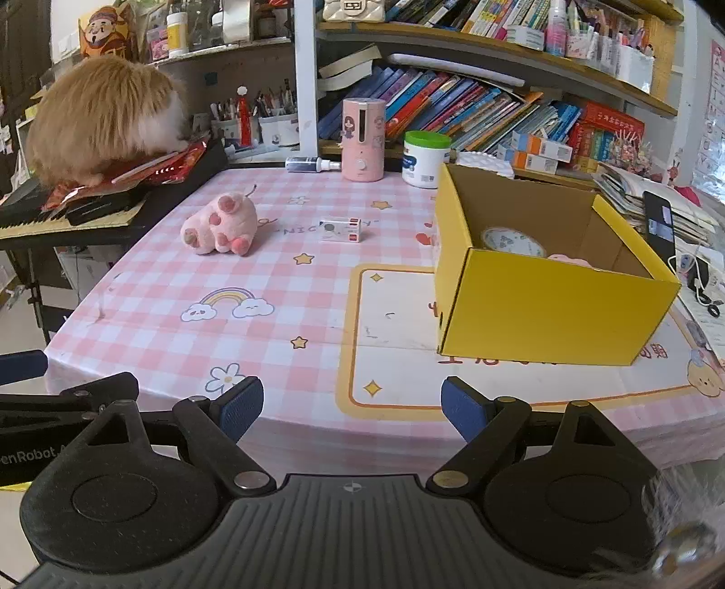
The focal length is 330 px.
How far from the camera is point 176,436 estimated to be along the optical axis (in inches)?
3.04

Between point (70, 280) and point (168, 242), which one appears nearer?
point (168, 242)

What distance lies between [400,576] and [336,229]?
17.32 inches

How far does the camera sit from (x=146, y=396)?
272 mm

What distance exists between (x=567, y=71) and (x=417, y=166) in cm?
50.4

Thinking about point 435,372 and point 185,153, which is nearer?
point 435,372

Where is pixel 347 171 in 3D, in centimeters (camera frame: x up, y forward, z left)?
(25.8, 64.4, 0.3)

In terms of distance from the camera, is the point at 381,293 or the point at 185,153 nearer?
the point at 381,293

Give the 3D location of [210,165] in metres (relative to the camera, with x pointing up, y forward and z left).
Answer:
(0.309, 0.685, 0.317)

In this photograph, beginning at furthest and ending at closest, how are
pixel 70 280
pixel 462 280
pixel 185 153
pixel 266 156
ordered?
pixel 70 280, pixel 266 156, pixel 185 153, pixel 462 280

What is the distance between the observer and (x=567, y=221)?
40.4cm

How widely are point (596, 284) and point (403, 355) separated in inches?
7.41

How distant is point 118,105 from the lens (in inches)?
19.55

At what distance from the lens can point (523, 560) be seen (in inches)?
1.36

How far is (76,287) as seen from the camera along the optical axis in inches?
45.84

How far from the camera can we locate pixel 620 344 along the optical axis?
267 millimetres

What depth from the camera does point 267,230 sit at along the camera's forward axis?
1.611 ft

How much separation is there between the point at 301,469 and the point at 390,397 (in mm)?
106

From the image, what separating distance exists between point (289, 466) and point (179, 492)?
0.258 meters

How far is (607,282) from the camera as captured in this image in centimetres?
22.5

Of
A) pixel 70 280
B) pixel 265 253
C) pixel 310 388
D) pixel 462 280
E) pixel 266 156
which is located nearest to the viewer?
pixel 462 280

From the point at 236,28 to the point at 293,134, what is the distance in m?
0.369

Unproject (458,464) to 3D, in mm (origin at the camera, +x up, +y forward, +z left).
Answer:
(-33, 61, -22)
